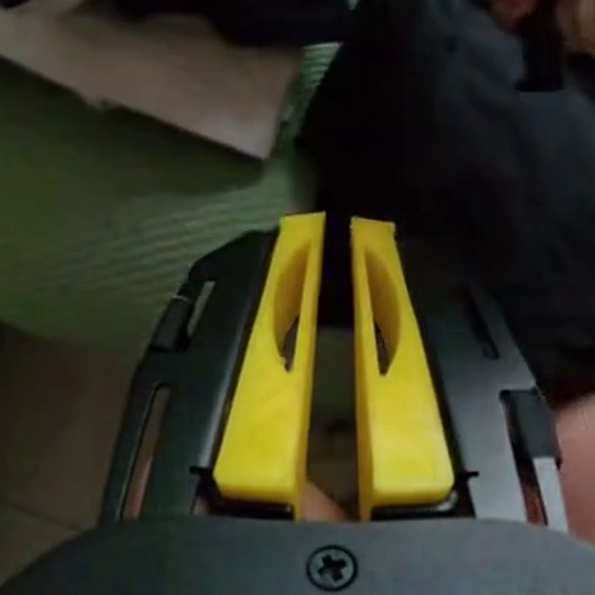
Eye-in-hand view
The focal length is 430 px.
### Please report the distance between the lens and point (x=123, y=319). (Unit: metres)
0.248 metres or so.

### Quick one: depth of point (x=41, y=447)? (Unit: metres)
Roughly 0.608 metres from the viewpoint.

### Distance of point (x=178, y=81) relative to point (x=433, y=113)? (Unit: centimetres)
16.3 centimetres or so.

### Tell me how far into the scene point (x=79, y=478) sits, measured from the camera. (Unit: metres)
Its depth is about 0.610 metres.

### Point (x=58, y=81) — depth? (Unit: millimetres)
Approximately 193 millimetres.

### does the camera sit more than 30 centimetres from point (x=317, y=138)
Nope

